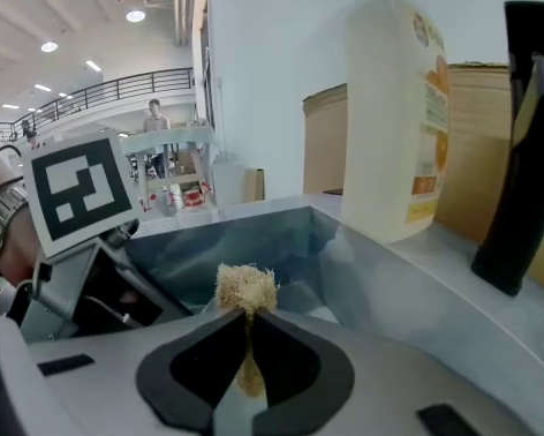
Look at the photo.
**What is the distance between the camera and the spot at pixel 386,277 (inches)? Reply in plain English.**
Seen from the camera, the spot at pixel 386,277 lies at a depth of 5.4 inches.

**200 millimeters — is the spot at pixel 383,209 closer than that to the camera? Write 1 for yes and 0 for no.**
1

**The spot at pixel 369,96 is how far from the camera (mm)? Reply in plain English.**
Relative to the camera, the spot at pixel 369,96 sits at a depth of 119 millimeters.

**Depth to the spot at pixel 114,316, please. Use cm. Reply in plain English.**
Seen from the camera, the spot at pixel 114,316 lies at a depth of 8.3 centimeters.

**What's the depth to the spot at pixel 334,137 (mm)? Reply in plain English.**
The spot at pixel 334,137 is at a depth of 356 millimeters.

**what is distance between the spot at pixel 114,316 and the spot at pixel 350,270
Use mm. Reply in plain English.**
Straight-line distance, the spot at pixel 114,316 to the spot at pixel 350,270: 221 millimeters.

